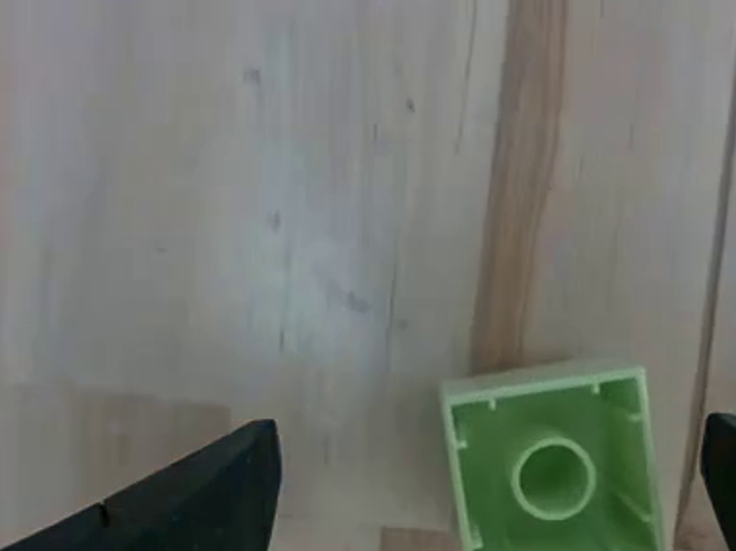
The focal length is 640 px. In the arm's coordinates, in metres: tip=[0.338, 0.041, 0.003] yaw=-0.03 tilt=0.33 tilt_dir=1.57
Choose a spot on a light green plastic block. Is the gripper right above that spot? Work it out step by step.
Light green plastic block: at (546, 423)
Where the gripper would land: (506, 451)
Error right in the picture ≈ 0.006 m
Error up in the picture ≈ 0.006 m
Picture right, in the arm's axes = (cos(yaw), sin(yaw)) = (cos(-0.03), sin(-0.03)) = (1.000, -0.030)
Picture up, in the arm's axes = (-sin(yaw), cos(yaw)) = (0.030, 1.000)
Move = error right × picture right + error up × picture up = 0.006 × (1.000, -0.030) + 0.006 × (0.030, 1.000) = (0.006, 0.006) m
New position = tip + move = (0.338, 0.041) + (0.006, 0.006) = (0.344, 0.047) m
Length of the move = √(0.006² + 0.006²) = 0.008 m
Lined up (within 0.02 m)? 0.008 < 0.02, so yes
